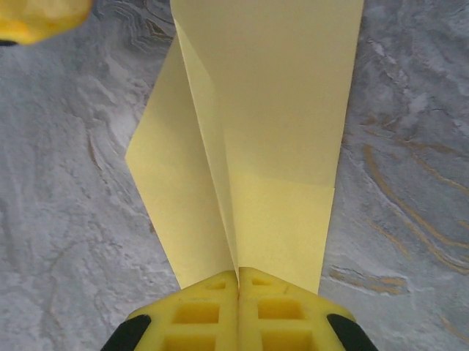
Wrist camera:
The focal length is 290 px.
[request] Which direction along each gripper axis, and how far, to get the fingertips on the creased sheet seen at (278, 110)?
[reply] Should be 1.8 cm right, 4.4 cm up and 5.7 cm forward.
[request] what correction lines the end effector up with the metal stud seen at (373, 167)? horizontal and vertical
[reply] No metal stud in view, so I can't say.
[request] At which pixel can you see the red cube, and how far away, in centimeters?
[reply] I can't tell, because I don't see any red cube.
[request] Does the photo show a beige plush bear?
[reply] Nope.
